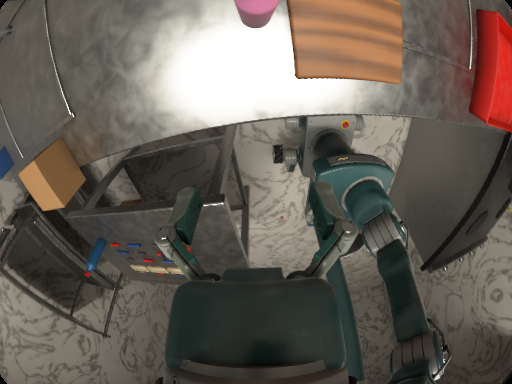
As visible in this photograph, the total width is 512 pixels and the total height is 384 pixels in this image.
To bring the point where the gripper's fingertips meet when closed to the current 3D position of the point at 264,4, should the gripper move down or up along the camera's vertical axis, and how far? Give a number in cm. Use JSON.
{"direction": "up", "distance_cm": 20.7}

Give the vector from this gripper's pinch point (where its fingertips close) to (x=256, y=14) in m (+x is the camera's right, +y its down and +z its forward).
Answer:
(0.002, -0.211, 0.035)

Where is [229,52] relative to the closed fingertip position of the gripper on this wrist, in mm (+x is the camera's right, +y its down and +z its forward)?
(-49, -264, 169)

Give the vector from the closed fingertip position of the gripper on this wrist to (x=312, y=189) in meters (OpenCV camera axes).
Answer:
(0.035, -0.002, -0.008)

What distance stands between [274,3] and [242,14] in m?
0.053

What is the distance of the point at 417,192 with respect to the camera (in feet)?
4.025

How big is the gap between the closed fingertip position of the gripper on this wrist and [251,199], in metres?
1.614

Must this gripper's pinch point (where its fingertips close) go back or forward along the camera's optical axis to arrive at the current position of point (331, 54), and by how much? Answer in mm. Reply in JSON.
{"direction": "forward", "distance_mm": 145}

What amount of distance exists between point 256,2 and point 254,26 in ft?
0.419

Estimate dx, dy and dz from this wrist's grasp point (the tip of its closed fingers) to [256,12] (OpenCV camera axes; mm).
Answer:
(2, -209, 30)

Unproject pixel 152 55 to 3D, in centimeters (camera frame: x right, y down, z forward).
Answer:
(-21.0, -27.7, 27.4)

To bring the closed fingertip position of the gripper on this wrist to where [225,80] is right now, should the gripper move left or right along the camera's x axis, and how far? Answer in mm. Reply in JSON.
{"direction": "left", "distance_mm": 59}

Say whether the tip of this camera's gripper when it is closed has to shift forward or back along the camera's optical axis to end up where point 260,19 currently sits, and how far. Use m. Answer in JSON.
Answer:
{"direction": "forward", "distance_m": 0.062}

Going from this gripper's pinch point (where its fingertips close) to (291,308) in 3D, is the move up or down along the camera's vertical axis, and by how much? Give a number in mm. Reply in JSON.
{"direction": "down", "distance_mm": 34}

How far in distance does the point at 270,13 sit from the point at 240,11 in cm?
3.8

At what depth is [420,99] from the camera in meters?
0.318

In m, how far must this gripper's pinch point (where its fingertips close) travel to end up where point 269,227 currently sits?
1.931

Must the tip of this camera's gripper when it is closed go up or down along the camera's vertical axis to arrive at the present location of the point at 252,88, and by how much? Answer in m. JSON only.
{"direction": "up", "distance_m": 0.207}

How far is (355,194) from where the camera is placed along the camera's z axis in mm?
529

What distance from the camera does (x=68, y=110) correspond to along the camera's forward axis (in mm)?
302
